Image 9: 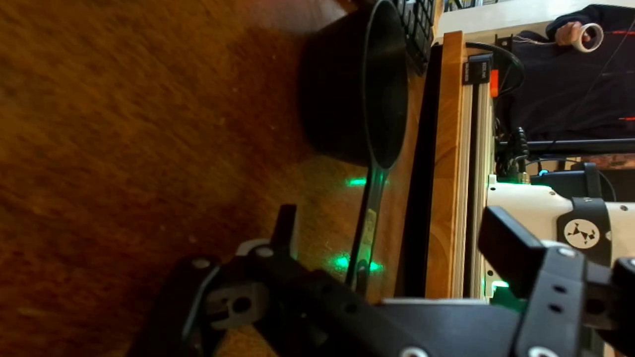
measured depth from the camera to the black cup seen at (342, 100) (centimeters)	17
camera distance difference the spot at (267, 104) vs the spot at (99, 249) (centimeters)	7
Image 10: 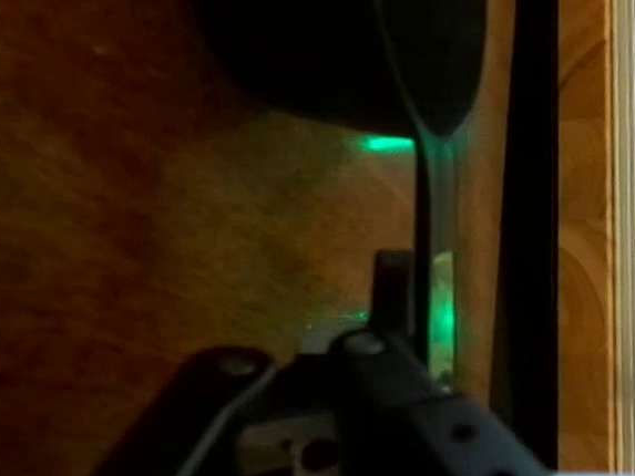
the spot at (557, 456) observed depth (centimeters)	46
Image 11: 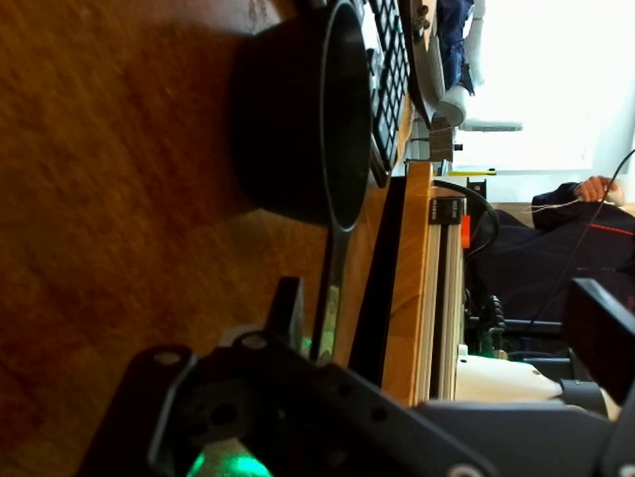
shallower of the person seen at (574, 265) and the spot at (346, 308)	spot at (346, 308)
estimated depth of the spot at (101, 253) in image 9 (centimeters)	10
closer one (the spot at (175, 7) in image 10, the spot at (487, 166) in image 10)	spot at (175, 7) in image 10
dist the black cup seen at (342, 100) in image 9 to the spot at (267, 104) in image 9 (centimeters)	4
